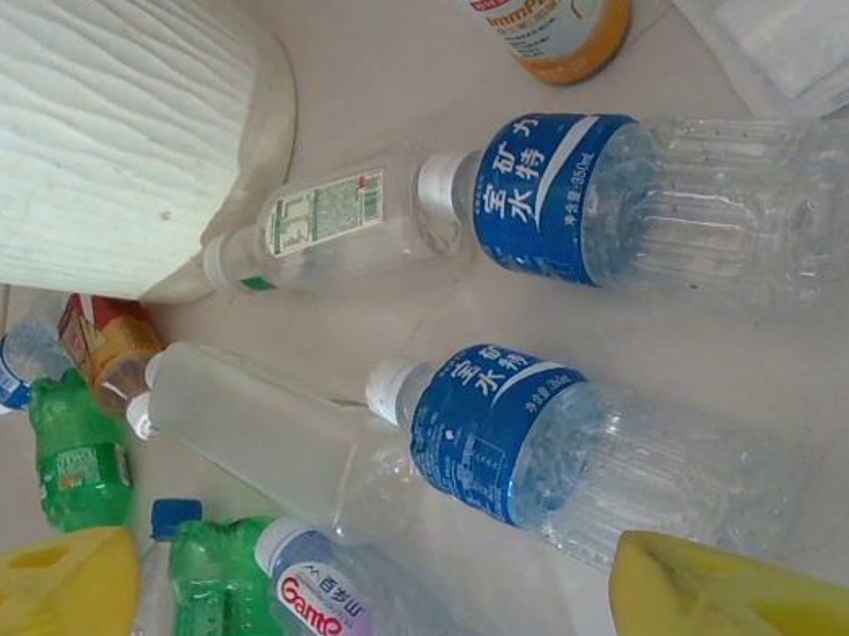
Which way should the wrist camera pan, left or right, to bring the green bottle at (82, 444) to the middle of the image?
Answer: left
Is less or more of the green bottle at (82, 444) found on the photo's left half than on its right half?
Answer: more
